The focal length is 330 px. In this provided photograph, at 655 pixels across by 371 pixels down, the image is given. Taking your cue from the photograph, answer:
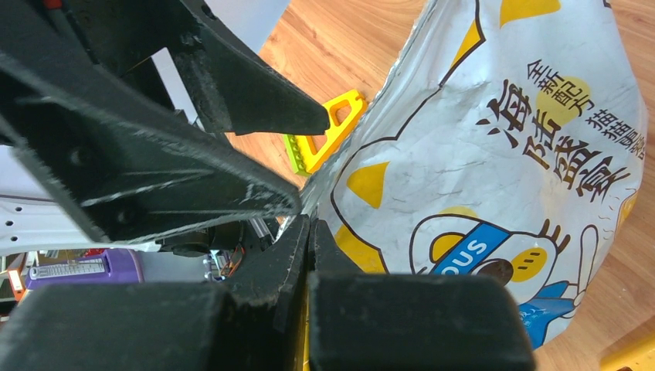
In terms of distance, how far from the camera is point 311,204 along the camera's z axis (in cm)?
14.5

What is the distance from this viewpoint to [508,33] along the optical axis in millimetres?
159

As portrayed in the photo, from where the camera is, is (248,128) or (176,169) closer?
(176,169)

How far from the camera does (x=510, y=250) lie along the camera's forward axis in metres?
0.177

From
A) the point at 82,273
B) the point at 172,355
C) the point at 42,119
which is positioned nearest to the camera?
the point at 172,355

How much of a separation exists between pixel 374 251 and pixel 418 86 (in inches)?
3.10

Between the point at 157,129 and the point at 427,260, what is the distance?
0.136 metres

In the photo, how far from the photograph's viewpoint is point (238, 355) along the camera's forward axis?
46 mm

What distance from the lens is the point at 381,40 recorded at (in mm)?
466

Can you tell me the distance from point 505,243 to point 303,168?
0.353 metres

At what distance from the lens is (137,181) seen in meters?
0.125

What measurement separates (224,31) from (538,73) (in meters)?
0.162

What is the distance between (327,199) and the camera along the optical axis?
146 mm

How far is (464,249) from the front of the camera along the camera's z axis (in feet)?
0.563

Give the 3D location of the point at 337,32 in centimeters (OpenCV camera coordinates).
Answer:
(2.1, -23.8, 52.2)

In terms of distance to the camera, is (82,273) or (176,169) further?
(82,273)

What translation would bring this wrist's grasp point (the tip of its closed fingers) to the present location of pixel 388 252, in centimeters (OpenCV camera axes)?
(3.7, 1.6, 1.2)

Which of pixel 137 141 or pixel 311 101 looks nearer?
pixel 137 141

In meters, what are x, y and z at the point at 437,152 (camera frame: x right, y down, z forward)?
(0.053, -0.014, 0.153)

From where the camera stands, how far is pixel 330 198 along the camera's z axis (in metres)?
0.146

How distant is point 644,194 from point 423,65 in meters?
0.262

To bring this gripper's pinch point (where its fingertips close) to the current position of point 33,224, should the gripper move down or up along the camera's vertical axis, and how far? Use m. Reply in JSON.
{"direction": "down", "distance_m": 0.029}

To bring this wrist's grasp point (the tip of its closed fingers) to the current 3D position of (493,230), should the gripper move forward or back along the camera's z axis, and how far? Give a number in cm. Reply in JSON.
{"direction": "forward", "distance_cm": 2.2}

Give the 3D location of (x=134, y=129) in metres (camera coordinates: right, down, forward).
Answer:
(-0.060, -0.017, 0.105)

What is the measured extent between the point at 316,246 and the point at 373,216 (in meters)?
0.057

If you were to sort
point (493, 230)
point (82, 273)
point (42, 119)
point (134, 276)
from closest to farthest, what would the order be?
1. point (42, 119)
2. point (493, 230)
3. point (82, 273)
4. point (134, 276)

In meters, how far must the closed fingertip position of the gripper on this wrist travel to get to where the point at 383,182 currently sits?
0.038
